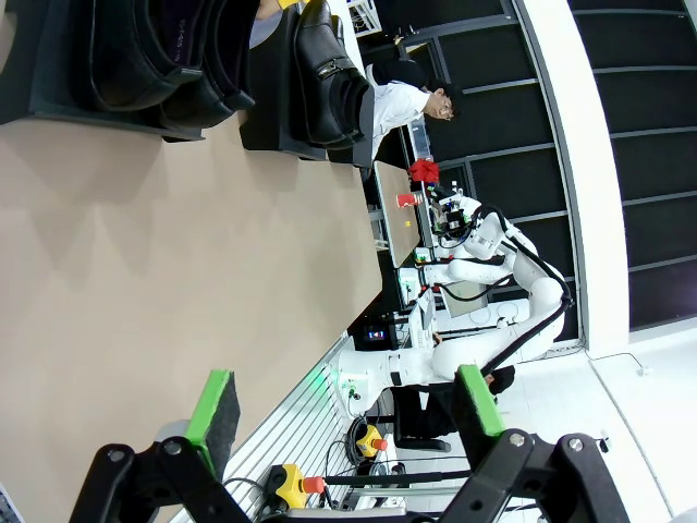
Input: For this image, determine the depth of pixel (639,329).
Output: It's roughly 390.8cm from the lens.
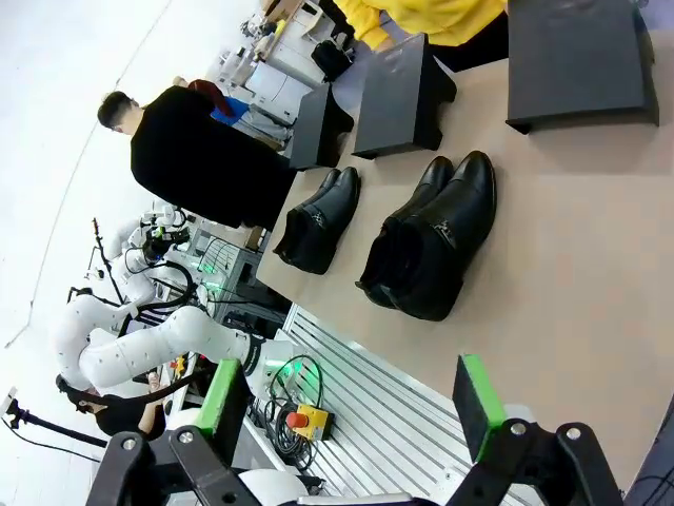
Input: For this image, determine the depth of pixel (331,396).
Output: It's roughly 92.3cm from the lens.
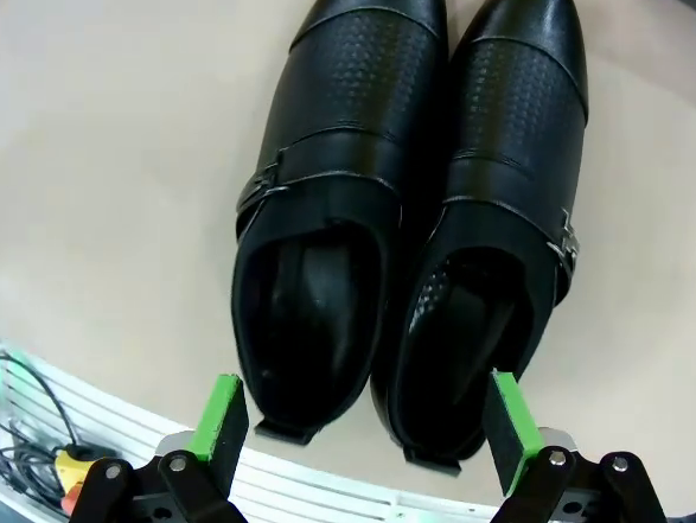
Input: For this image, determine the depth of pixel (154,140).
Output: It's roughly 25.5cm from the lens.
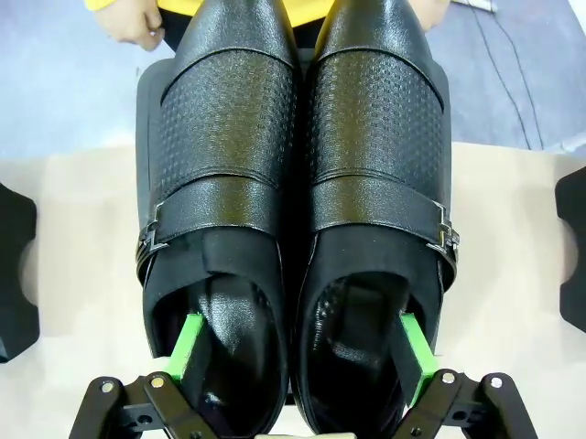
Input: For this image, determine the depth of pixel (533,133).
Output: It's roughly 107.8cm from the lens.
